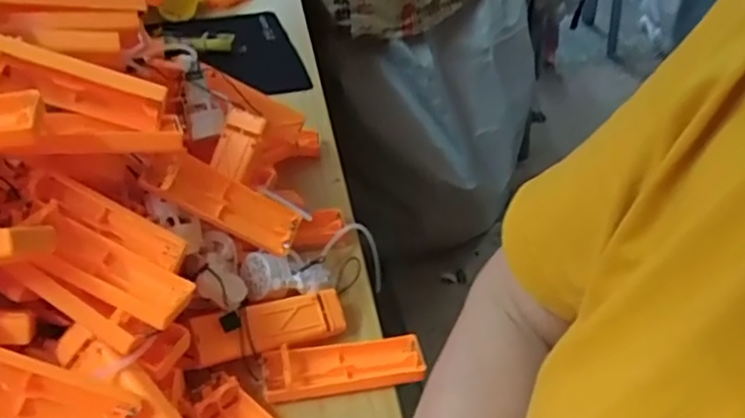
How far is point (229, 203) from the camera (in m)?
0.439
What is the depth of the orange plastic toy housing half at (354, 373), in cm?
46.1
